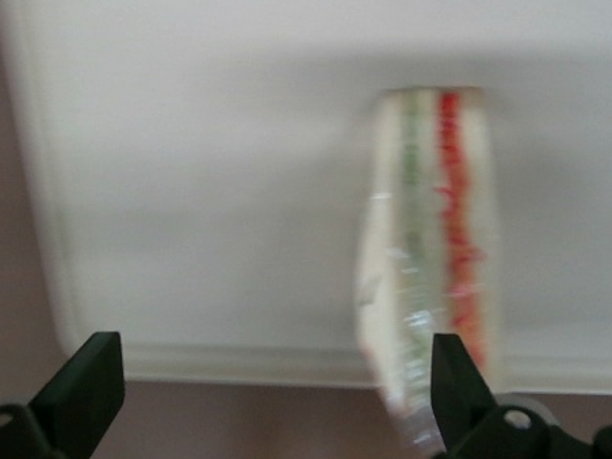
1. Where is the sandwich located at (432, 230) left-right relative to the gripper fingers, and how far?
Looks like 0.063 m to the right.
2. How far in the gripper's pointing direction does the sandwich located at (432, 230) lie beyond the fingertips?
Close to 0.077 m.
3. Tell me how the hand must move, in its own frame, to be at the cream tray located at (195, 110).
Go 0.052 m to the left, 0.065 m up and 0.123 m forward.
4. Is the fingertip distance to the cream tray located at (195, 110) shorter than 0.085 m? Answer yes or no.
no
